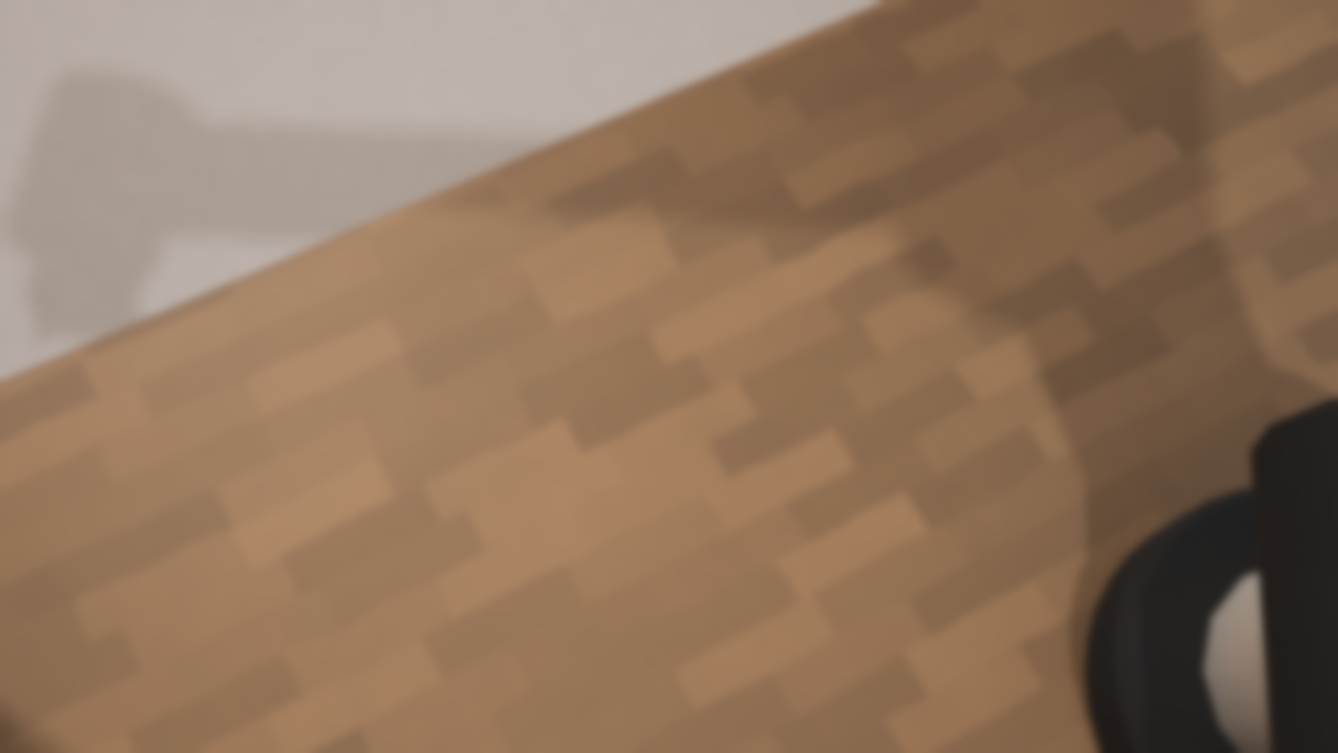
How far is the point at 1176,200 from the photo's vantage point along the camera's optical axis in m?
0.509

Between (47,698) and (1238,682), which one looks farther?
(47,698)

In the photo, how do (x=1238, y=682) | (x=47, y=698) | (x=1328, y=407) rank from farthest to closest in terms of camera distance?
(x=47, y=698) > (x=1238, y=682) > (x=1328, y=407)

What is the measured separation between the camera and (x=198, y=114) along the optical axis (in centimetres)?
135.3

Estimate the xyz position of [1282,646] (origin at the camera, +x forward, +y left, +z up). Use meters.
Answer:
(0.340, -0.158, -0.070)

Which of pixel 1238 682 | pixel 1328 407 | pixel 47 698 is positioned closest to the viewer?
pixel 1328 407

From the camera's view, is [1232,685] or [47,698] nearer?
[1232,685]

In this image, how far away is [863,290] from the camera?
0.487 metres

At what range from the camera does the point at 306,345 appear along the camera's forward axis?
466 millimetres

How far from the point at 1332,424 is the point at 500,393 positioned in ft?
0.861

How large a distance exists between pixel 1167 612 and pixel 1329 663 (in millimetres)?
92

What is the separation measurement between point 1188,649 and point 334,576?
0.901 feet

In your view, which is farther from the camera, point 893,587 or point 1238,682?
point 893,587

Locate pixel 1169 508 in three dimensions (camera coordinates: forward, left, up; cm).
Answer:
(46.3, -17.6, -4.7)

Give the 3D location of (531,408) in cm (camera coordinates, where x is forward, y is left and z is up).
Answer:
(46.2, 4.8, -1.1)

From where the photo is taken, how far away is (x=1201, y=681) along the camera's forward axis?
15.97 inches

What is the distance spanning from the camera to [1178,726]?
0.400m

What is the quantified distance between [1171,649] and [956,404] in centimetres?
11.2

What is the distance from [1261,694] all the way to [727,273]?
0.225 meters

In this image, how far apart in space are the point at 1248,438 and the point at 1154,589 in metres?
0.093

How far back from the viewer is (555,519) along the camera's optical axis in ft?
1.471

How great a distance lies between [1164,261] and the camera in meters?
0.499

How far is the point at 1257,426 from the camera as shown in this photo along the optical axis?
47.6 centimetres
